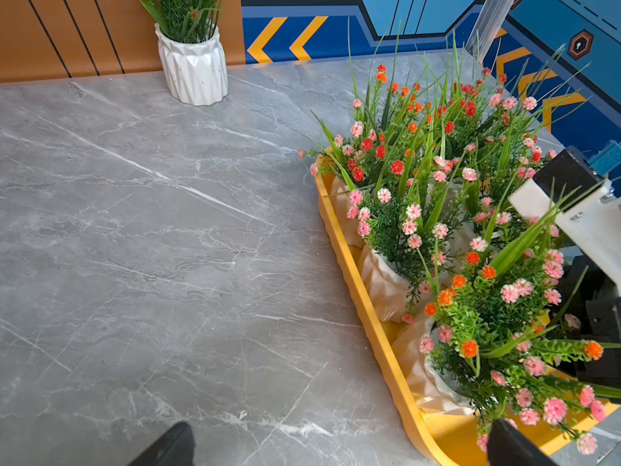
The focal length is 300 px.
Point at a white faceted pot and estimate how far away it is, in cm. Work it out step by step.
Location: (194, 62)
Edge pixels: (162, 66), (225, 59)
Size in pixels = sqrt((225 - 162)^2 + (66 - 59)^2) = 63 px
True size ≈ 8.6 cm
Depth = focal length * true size / size in pixels = 300 * 8.6 / 63 = 41.0 cm
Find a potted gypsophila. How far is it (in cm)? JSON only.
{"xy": [185, 29], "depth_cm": 39.1}
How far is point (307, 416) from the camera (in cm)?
29.0
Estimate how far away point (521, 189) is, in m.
0.213
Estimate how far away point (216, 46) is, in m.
0.430
